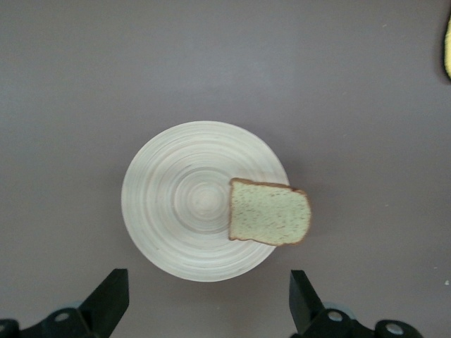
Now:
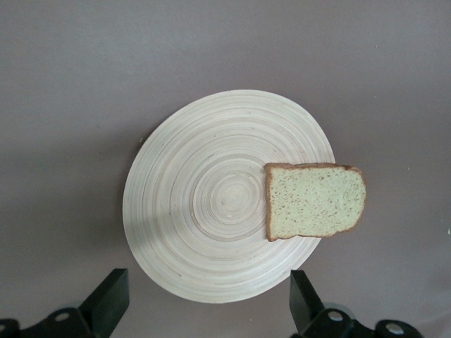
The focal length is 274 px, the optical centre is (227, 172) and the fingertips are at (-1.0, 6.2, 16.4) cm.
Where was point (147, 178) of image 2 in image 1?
[141, 174]
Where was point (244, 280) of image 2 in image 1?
[208, 267]
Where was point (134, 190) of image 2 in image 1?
[130, 181]
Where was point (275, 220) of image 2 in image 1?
[234, 223]
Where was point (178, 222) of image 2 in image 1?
[162, 210]
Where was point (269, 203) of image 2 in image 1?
[231, 208]
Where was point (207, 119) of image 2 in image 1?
[185, 139]
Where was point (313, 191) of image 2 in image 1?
[265, 205]
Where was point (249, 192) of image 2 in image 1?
[218, 198]
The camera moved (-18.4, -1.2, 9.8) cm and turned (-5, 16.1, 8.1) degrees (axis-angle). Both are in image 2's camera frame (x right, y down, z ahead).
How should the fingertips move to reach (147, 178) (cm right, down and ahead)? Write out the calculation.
Match in image 1: (141, 174)
Lens distortion: small
With the camera's turn undone = (141, 174) rotated by (5, -16.1, -8.1) degrees = (45, 168)
Parallax in x = 45 − 147 = -102 px
Pixels from centre = 45 − 227 = -182 px
Depth = (focal length × move right − pixels from centre × move ahead) / parallax = (274 × (-18.4) − (-182) × 9.8) / (-102) = (-5041.6 − (-1783.6)) / (-102) = -3258 / (-102) = 31.9 cm
Right of the camera = (x − centre x) × depth / focal length = (147 − 227) × 31.9 / 274 = -9.3 cm
Down from the camera = (y − centre y) × depth / focal length = (178 − 172) × 31.9 / 274 = 0.7 cm
From the fingertips = (right, down, depth) − fingertips = (-9.3, 0.7, 31.9) − (-1.0, 6.2, 16.4) = (-8.3, -5.5, 15.5) cm
If I closed now, would that point be between the fingertips? no
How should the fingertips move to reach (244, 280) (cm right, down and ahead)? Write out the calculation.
Match in image 1: (208, 267)
Lens distortion: small
With the camera's turn undone = (208, 267) rotated by (5, -16.1, -8.1) degrees = (142, 252)
Parallax in x = 142 − 244 = -102 px
Pixels from centre = 142 − 227 = -85 px
Depth = (focal length × move right − pixels from centre × move ahead) / parallax = (274 × (-18.4) − (-85) × 9.8) / (-102) = (-5041.6 − (-833)) / (-102) = -4208.6 / (-102) = 41.3 cm
Right of the camera ≈ 2.5 cm
Down from the camera ≈ 16.5 cm
From the fingertips = (right, down, depth) − fingertips = (2.5, 16.5, 41.3) − (-1.0, 6.2, 16.4) = (3.5, 10.3, 24.9) cm
If I closed now, would that point be between the fingertips? no
